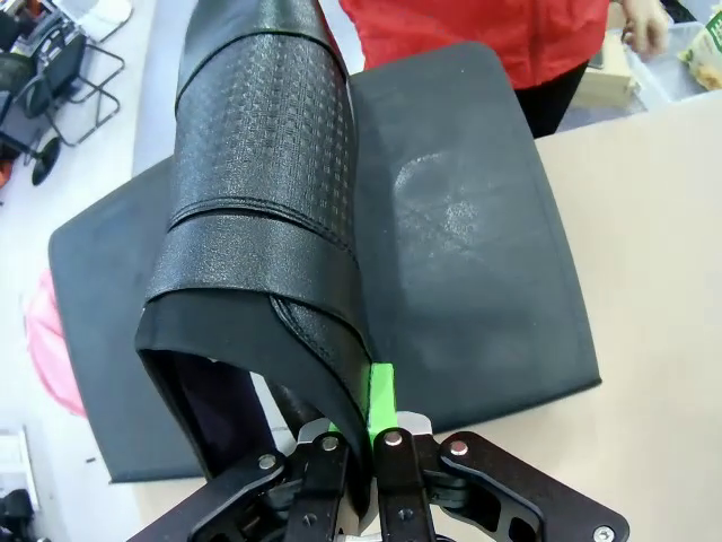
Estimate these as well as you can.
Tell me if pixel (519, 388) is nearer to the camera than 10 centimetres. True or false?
False

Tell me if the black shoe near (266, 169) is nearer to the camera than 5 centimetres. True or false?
False

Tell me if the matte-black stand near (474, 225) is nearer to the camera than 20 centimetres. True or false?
False

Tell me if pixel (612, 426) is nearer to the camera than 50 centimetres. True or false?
True

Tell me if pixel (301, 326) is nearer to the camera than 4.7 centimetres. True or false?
False

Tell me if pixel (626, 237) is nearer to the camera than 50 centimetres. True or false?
True

